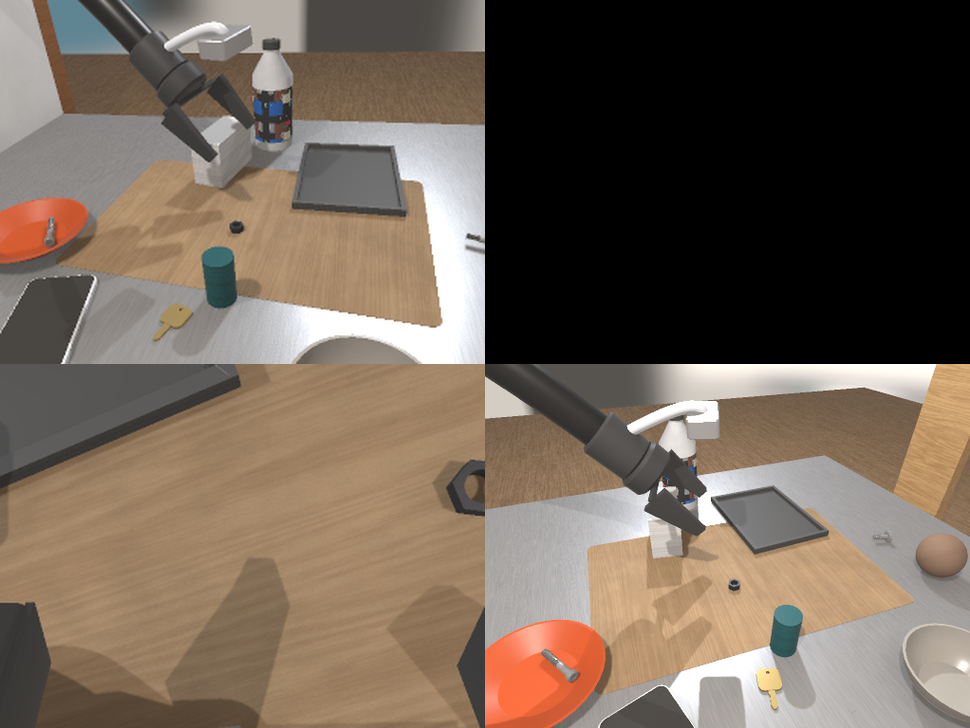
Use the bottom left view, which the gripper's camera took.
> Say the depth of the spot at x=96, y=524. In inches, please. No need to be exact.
Close to 8 in.
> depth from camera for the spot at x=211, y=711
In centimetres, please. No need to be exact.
Depth: 20 cm.
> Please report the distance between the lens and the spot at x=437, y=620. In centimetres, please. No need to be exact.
Its depth is about 20 cm.
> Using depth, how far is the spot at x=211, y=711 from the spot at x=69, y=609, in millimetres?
I'd say 62 mm.
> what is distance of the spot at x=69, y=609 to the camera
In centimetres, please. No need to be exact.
Approximately 21 cm.
